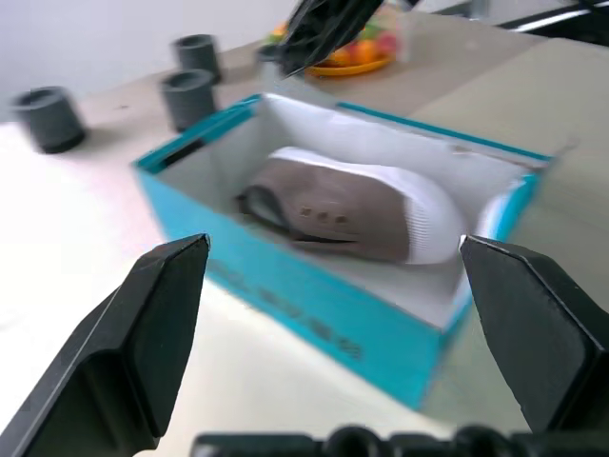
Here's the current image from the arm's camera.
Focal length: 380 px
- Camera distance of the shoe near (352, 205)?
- approx. 0.245 m
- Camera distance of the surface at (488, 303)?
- approx. 0.088 m
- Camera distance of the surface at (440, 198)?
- approx. 0.232 m
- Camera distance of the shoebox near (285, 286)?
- approx. 0.200 m
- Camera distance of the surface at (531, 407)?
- approx. 0.071 m
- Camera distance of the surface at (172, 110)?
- approx. 0.404 m
